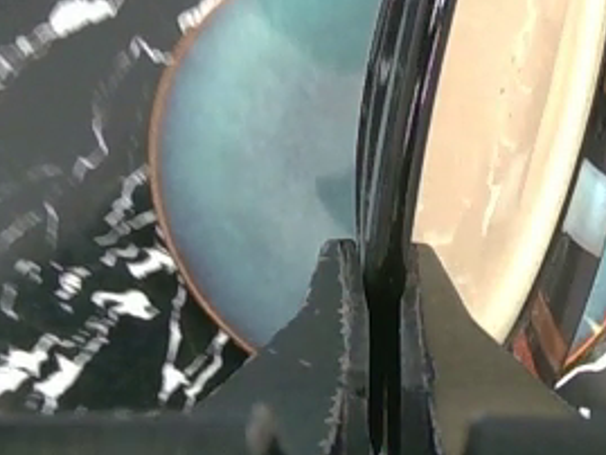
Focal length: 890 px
1. The spot at pixel (x=474, y=361) — depth?
The spot at pixel (x=474, y=361) sits 92 millimetres from the camera.
2. What is the depth value of the spot at pixel (x=3, y=248)?
Seen from the camera, the spot at pixel (x=3, y=248) lies at a depth of 371 millimetres.
3. From the camera, how far is the spot at pixel (x=154, y=122)?
Along the camera's viewing axis, the spot at pixel (x=154, y=122) is 365 millimetres out.
